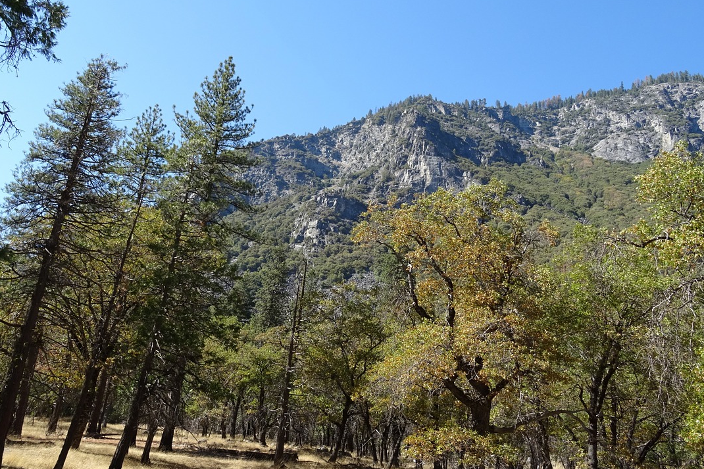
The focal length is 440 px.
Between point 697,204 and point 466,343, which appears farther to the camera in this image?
point 466,343

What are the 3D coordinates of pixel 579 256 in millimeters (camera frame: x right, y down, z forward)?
(9055, 881, 17816)

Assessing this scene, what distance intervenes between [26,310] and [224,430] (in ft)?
140

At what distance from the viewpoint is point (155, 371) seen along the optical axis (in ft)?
54.4

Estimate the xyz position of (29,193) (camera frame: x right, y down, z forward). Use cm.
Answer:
(-1004, -127, 1339)

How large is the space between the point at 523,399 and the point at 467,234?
5.77 m

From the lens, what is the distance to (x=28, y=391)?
18.6 m

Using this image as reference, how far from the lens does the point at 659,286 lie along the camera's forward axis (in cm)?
1344

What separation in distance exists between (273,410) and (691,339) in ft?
61.9

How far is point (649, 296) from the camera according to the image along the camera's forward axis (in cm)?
1479

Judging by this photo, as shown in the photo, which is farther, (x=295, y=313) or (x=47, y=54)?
(x=295, y=313)

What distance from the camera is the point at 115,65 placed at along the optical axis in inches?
616

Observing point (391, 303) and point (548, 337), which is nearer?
point (548, 337)

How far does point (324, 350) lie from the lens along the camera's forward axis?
2818 cm

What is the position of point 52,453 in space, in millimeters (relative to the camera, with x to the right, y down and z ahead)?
(-12648, 9251, 18363)

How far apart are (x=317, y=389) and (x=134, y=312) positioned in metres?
15.7

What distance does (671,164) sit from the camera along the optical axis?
11527 millimetres

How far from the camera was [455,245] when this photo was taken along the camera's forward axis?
610 inches

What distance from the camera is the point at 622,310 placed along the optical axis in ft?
54.1

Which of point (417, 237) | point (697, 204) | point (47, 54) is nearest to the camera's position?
point (47, 54)

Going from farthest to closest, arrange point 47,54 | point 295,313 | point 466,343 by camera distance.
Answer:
1. point 295,313
2. point 466,343
3. point 47,54

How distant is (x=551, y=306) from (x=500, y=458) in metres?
5.66

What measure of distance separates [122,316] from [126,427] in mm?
3757
